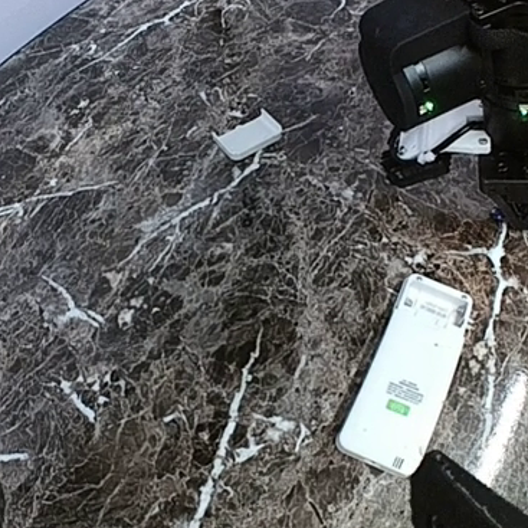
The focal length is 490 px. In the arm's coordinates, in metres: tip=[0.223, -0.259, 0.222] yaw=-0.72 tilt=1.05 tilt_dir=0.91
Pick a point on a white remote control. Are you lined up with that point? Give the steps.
White remote control: at (387, 432)
Spot straight below the gripper: (243, 524)
Gap right in the picture ≈ 0.090 m
Gap up in the picture ≈ 0.048 m
Picture right, in the arm's axes = (cos(yaw), sin(yaw)) = (cos(-0.72), sin(-0.72)) = (0.752, -0.659)
Picture up, in the arm's axes = (-sin(yaw), cos(yaw)) = (0.659, 0.752)
Move = gap right · picture right + gap up · picture up = 0.090 · (0.752, -0.659) + 0.048 · (0.659, 0.752) = (0.099, -0.023) m
New position = tip + move = (0.223, -0.259) + (0.099, -0.023) = (0.322, -0.282) m
Length of the move = √(0.099² + (-0.023)²) = 0.102 m
Lined up (within 0.02 m)? 0.102 ≥ 0.02, so no
